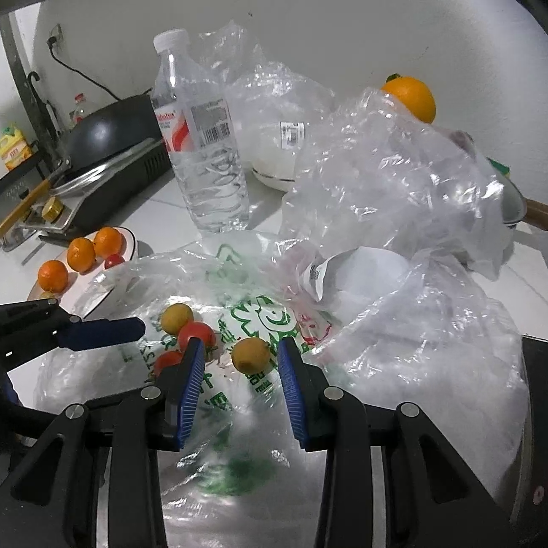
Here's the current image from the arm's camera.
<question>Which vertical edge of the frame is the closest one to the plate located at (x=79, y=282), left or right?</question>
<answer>left</answer>
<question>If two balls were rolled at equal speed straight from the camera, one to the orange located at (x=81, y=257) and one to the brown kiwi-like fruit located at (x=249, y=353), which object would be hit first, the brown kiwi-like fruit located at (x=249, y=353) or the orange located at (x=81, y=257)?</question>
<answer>the brown kiwi-like fruit</answer>
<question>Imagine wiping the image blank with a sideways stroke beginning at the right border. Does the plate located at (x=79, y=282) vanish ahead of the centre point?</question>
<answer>no</answer>
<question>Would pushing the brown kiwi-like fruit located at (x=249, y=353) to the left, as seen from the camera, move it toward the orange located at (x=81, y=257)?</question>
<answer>yes</answer>
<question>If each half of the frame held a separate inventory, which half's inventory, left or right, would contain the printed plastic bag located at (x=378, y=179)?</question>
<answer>right</answer>
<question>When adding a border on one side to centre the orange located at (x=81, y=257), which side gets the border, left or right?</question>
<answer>left</answer>
